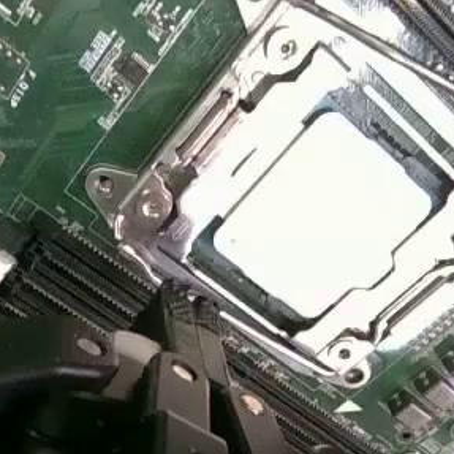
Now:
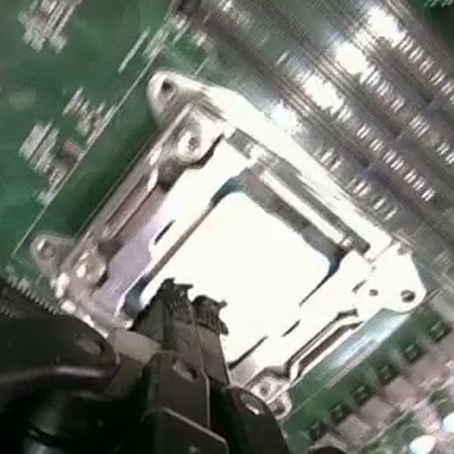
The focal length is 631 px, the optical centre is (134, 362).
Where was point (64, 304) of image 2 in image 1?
[122, 249]
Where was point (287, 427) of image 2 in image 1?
[362, 398]
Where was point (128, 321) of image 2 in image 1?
[195, 272]
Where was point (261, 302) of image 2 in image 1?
[348, 249]
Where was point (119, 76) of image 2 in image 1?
out of view
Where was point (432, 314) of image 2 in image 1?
out of view
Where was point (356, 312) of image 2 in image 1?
out of view
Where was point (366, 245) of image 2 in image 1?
out of view
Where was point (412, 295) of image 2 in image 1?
out of view
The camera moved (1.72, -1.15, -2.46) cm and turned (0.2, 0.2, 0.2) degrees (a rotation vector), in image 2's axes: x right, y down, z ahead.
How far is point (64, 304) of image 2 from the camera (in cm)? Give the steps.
In image 1: (122, 249)
Lens distortion: small
Without the rotation = (122, 249) rotated by (-0.2, -0.2, -0.2) degrees = (119, 251)
Parallax in x = 119 - 64 = 55 px
Pixels from centre = 119 - 134 = -15 px
Depth = (focal length · move right - pixels from centre · move ahead) / parallax = (631 · 1.72 - (-15) · (-2.46)) / 55 = (1085.32 - 36.9) / 55 = 1048.42 / 55 = 19.1 cm
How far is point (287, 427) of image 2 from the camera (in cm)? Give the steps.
In image 1: (362, 398)
Lens distortion: small
Without the rotation = (362, 398) rotated by (-0.2, -0.2, -0.2) degrees = (360, 399)
Parallax in x = 360 - 287 = 73 px
Pixels from centre = 360 - 134 = 226 px
Depth = (focal length · move right - pixels from centre · move ahead) / parallax = (631 · 1.72 - 226 · (-2.46)) / 73 = (1085.32 - (-555.96)) / 73 = 1641.28 / 73 = 22.5 cm
